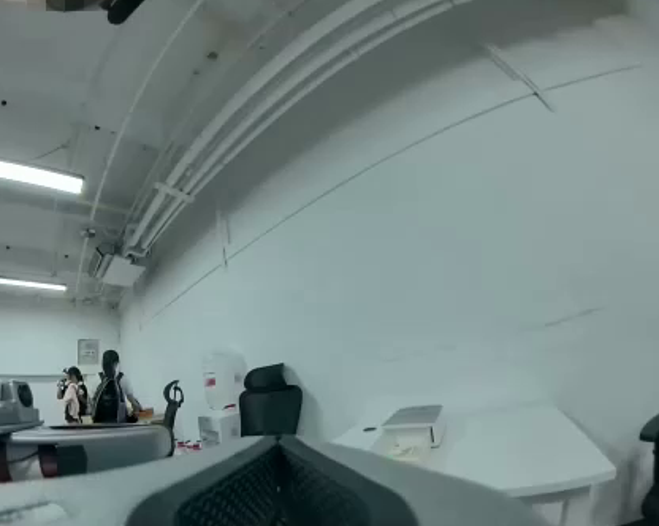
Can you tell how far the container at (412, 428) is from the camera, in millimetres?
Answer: 697 millimetres
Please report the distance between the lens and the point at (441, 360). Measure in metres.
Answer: 1.022 metres
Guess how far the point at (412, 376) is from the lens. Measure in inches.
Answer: 41.8 inches
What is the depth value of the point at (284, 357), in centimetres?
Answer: 147.7 centimetres
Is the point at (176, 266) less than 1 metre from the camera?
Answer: no
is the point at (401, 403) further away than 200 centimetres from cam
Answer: no
